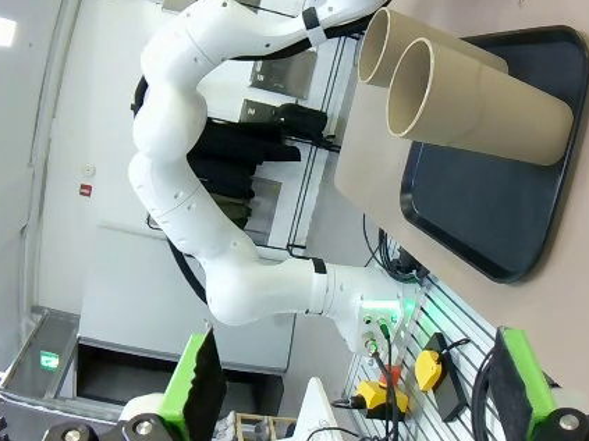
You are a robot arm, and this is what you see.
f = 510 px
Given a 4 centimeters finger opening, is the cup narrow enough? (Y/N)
N.
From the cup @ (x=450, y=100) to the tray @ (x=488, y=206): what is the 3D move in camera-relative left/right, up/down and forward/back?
Right: 7.9 centimeters / down: 8.6 centimeters / forward: 16.8 centimeters.
